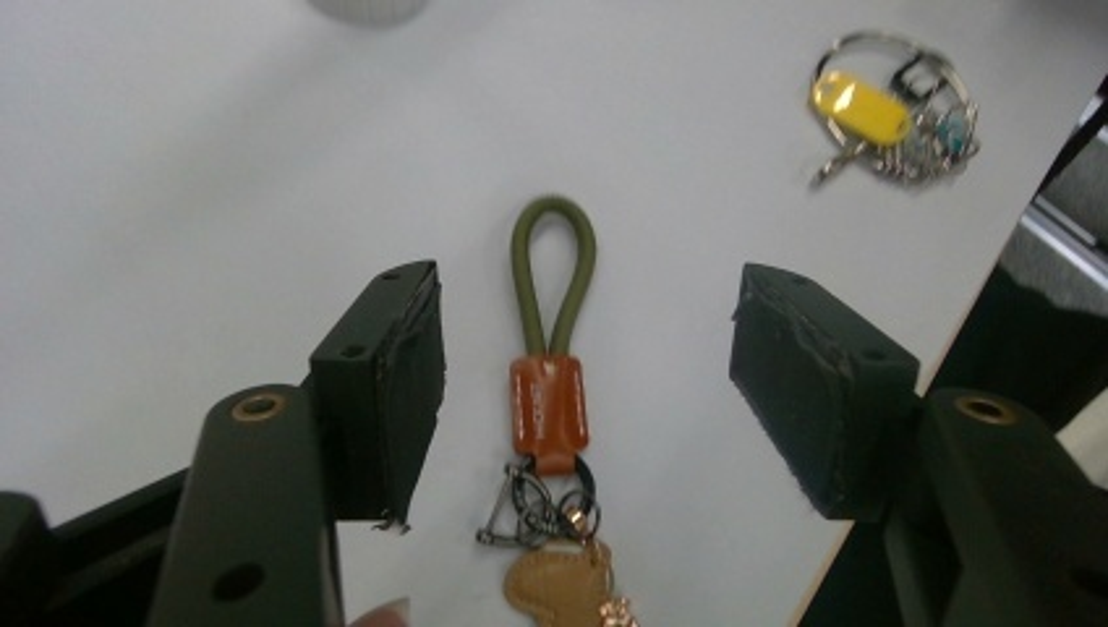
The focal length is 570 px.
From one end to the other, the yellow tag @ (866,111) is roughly 5 centimeters.
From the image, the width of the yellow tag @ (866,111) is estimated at 2 centimeters.
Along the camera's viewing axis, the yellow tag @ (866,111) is 26 centimeters out.
